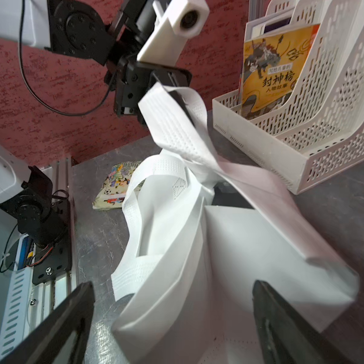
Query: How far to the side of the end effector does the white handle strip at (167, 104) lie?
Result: 0.004 meters to the left
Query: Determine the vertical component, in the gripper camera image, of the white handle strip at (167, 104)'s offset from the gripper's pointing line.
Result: 0.064 meters up
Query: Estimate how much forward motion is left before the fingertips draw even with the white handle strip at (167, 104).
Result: 0.105 meters
